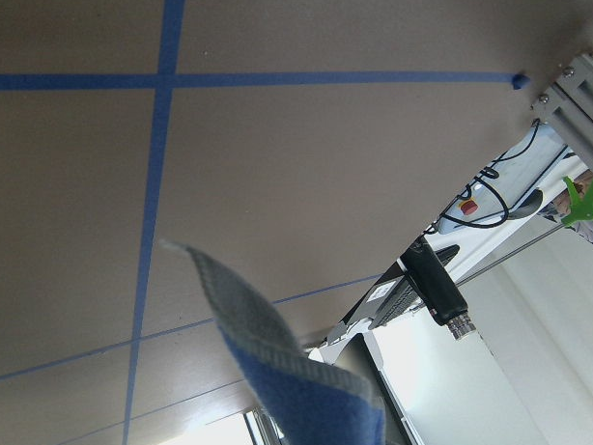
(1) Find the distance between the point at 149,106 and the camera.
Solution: 269 millimeters
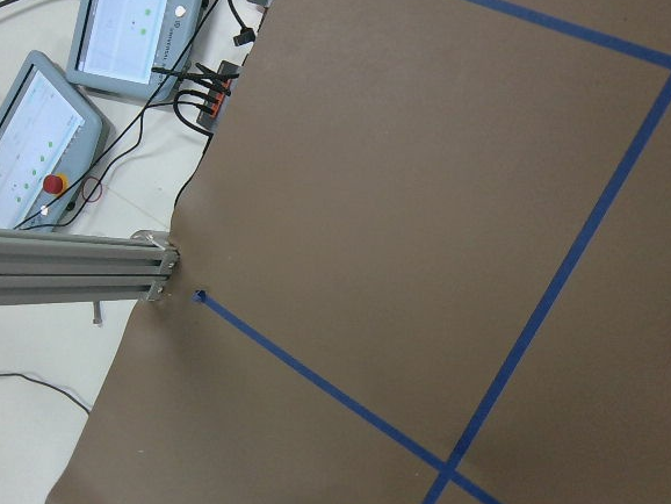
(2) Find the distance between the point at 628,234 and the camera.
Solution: 438 millimeters
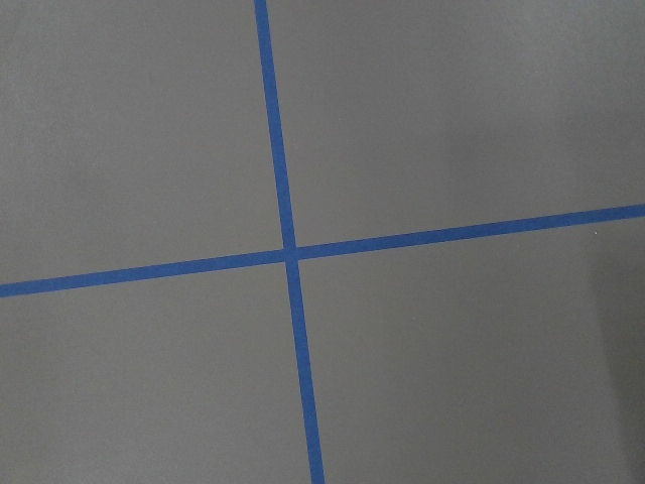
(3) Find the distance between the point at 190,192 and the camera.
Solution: 368 millimeters
